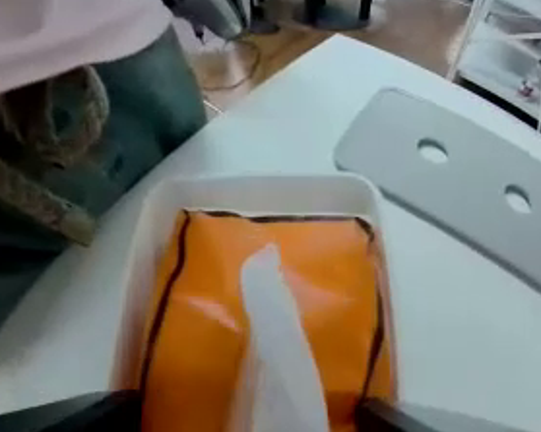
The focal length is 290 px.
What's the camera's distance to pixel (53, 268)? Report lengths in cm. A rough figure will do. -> 19 cm
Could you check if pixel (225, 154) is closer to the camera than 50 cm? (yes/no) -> yes
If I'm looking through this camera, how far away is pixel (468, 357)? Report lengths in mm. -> 143 mm
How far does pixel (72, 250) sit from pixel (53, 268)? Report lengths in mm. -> 21 mm
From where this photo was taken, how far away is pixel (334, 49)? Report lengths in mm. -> 318 mm
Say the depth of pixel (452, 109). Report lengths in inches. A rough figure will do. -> 10 in
